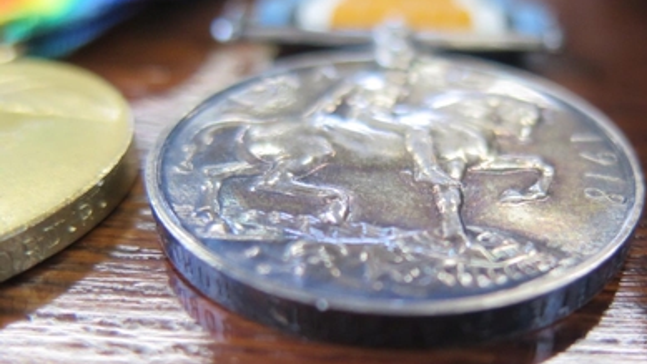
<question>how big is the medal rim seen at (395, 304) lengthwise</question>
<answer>3.4 centimetres.</answer>
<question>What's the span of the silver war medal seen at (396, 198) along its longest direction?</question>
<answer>3.8 centimetres.</answer>
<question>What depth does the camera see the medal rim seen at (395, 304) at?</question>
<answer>7.6 centimetres.</answer>
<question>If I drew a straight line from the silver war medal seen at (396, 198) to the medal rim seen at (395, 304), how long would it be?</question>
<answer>1.3 centimetres.</answer>
